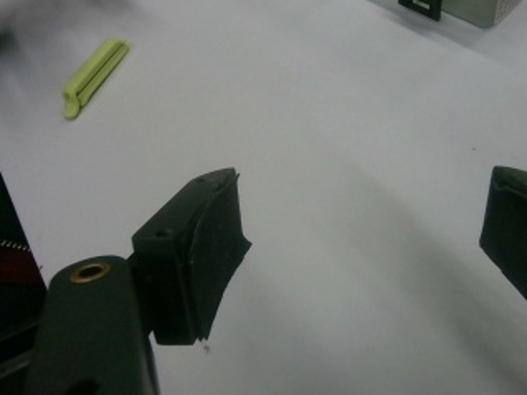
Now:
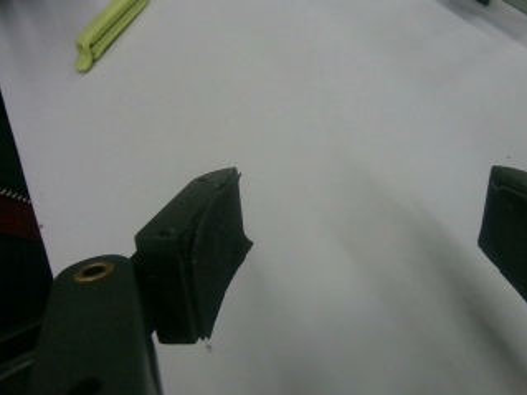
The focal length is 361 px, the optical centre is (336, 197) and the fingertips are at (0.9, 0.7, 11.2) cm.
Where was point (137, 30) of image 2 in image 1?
[120, 74]
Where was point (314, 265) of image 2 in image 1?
[314, 266]
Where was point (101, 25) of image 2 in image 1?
[86, 74]
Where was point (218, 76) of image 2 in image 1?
[202, 106]
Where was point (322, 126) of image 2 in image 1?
[305, 138]
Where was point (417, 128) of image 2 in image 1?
[392, 134]
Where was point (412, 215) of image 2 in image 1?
[402, 215]
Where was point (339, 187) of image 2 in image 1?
[330, 192]
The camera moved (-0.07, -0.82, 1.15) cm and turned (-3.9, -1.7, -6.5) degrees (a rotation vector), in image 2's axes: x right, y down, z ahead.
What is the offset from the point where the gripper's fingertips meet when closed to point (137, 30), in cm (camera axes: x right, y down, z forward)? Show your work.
In image 1: (120, 74)
Lens distortion: small
With the camera's turn undone = (120, 74) rotated by (3.9, 1.7, 6.5) degrees = (145, 25)
Disparity in x = 145 - 137 = 8 px, too small to triangulate
Depth by eye ≈ 23.2 cm
Right of the camera ≈ -13.0 cm
Down from the camera ≈ -10.9 cm
Offset = (right, down, depth) - fingertips = (-13.0, -10.9, 23.2) - (0.9, 0.7, 11.2) = (-13.9, -11.6, 12.0) cm
Between the fingers? no
